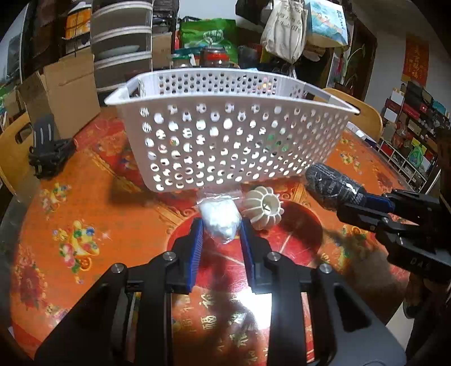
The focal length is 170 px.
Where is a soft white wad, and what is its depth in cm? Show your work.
Position in the image: (221, 218)
Opposite edges: (204, 224), (239, 213)
Size in the image = sqrt((239 - 204)**2 + (224 - 213)**2) = 37 px
True size ~ 2.7 cm
Distance = focal length * true size / size in the image = 170 * 2.7 / 37 = 12.4 cm
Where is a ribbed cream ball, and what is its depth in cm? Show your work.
Position in the image: (263, 208)
Opposite edges: (250, 190), (274, 225)
Size in the image = sqrt((274 - 250)**2 + (225 - 190)**2) = 42 px
True size ~ 4.1 cm
Distance = focal length * true size / size in the image = 170 * 4.1 / 42 = 16.6 cm
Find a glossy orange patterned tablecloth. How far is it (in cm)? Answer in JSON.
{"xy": [84, 208], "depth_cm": 17.3}
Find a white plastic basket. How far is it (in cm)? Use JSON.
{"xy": [225, 140], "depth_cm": 15.7}
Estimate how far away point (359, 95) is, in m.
1.84
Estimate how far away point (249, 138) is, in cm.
16.3
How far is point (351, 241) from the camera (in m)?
0.17
